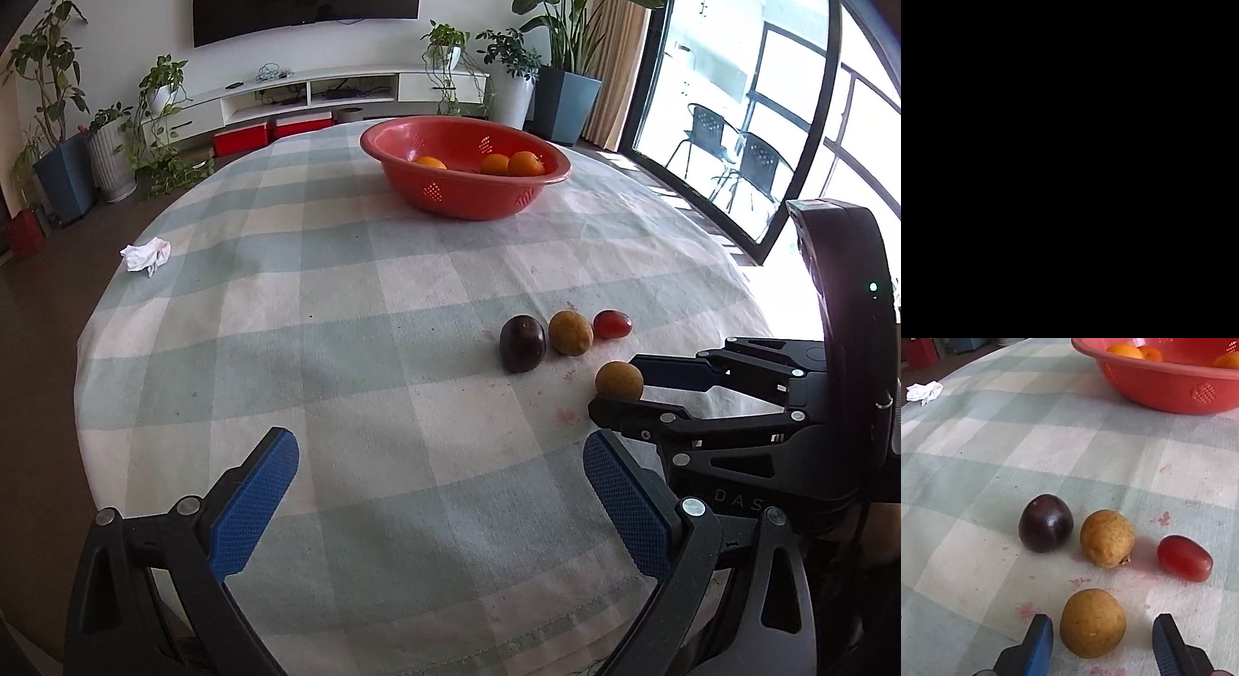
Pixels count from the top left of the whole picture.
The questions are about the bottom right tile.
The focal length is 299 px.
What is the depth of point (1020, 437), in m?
0.224
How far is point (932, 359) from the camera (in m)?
1.979
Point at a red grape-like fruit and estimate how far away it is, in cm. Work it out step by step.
Location: (1184, 557)
Edges: (1157, 547), (1212, 569)
Apparent span = √((1212 − 1157)² + (569 − 547)²) = 59 px
Real span ≈ 2.8 cm
Depth = focal length × real span ÷ apparent span = 299 × 2.8 ÷ 59 = 14.2 cm
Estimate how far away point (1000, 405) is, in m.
0.260
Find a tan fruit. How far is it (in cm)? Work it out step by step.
Location: (1107, 537)
Edges: (1098, 566), (1115, 511)
Apparent span = √((1115 − 1098)² + (566 − 511)²) = 58 px
Real span ≈ 2.8 cm
Depth = focal length × real span ÷ apparent span = 299 × 2.8 ÷ 58 = 14.4 cm
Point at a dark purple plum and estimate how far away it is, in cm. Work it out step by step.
Location: (1045, 523)
Edges: (1024, 545), (1065, 504)
Apparent span = √((1065 − 1024)² + (545 − 504)²) = 58 px
Real span ≈ 3.0 cm
Depth = focal length × real span ÷ apparent span = 299 × 3.0 ÷ 58 = 15.5 cm
